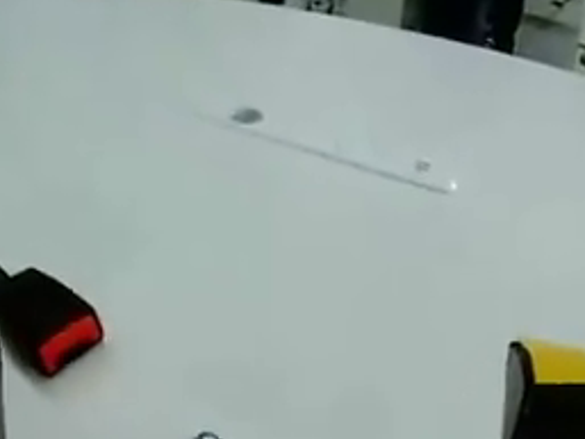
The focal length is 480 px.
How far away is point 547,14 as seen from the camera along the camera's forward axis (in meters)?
2.949

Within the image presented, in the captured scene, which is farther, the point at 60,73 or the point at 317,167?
the point at 60,73

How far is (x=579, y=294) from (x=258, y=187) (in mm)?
310

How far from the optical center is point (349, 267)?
37.3 cm

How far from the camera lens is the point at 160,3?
114.4cm

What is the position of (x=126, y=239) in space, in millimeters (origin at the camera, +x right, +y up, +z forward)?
(-133, -19, 374)

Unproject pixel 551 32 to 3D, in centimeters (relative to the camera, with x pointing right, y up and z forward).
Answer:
(193.8, 125.5, 296.7)

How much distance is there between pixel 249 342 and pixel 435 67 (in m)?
0.696

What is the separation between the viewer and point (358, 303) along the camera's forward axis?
1.121ft

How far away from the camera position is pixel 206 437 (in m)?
0.241

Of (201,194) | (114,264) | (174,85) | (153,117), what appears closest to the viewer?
(114,264)

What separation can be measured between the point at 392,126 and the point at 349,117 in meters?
0.058

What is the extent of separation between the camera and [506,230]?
0.423 meters

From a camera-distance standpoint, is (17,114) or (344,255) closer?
(344,255)

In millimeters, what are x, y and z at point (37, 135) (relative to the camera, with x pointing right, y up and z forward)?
(-299, 92, 506)

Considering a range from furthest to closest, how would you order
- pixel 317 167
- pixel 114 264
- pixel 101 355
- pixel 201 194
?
pixel 317 167 → pixel 201 194 → pixel 114 264 → pixel 101 355

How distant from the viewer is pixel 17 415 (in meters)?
0.231

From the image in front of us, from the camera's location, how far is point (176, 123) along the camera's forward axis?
1.826 feet

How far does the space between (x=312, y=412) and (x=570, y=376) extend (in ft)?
0.649

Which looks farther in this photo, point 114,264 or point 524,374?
point 114,264

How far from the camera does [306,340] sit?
0.311 metres

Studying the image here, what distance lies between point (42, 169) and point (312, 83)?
1.371ft

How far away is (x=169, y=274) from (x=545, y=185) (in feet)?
1.359
